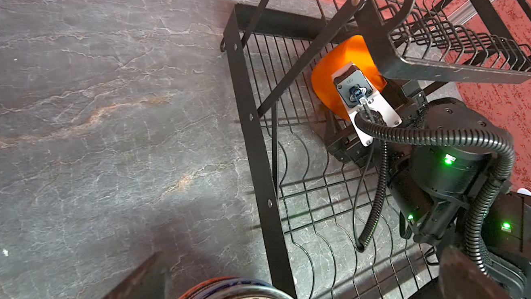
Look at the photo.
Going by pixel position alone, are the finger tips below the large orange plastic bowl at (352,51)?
yes

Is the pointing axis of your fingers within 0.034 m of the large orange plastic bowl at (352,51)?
no

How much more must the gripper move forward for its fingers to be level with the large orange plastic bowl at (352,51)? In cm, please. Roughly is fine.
33

